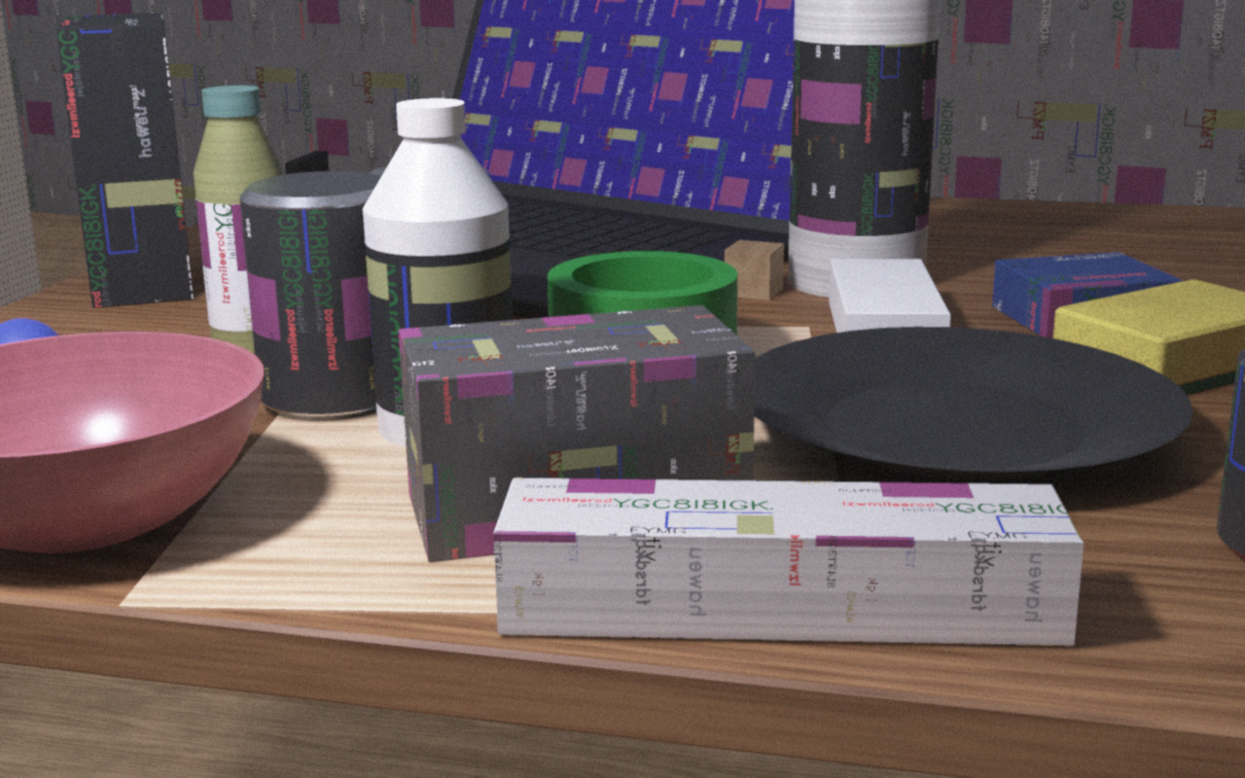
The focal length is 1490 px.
camera depth of the can located at (310, 293) - 700 mm
Euclidean distance the box located at (125, 158) to the sponge located at (1165, 331) - 606 mm
camera-to-surface at (161, 227) distance - 926 mm
range delta the box located at (125, 158) minus the surface at (806, 533) - 410 mm
